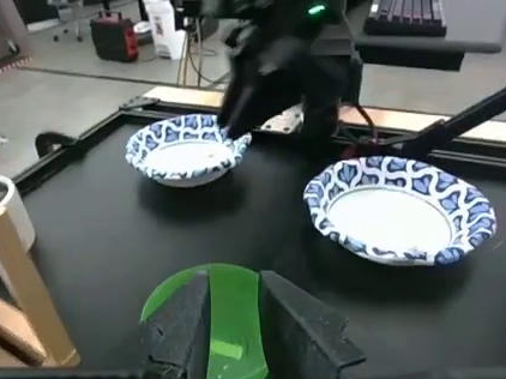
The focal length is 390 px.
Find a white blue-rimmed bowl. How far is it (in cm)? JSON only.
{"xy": [404, 214], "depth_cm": 45.3}
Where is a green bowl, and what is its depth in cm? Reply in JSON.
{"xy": [236, 373], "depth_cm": 32.0}
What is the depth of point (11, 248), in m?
0.252
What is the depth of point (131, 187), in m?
0.564
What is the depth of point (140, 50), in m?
4.381
